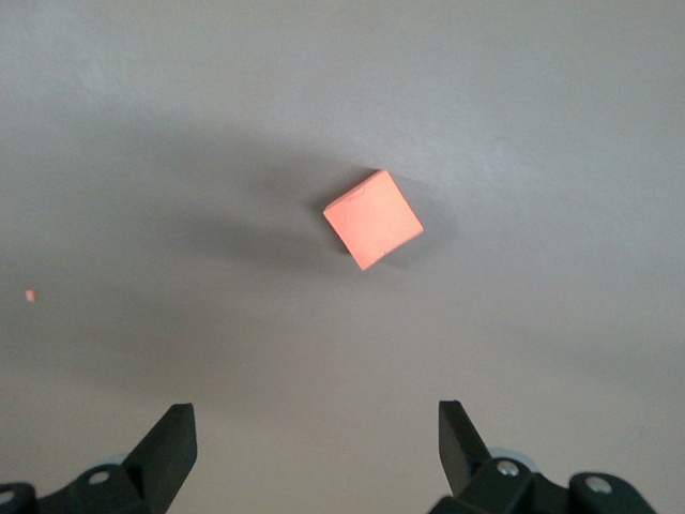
Check whether the orange block lies right of the TCP. Reply YES or NO.
Answer:
YES
What forward advance puts the fingertips level with the orange block? Tell me briefly.
Answer:
It's 0.193 metres.
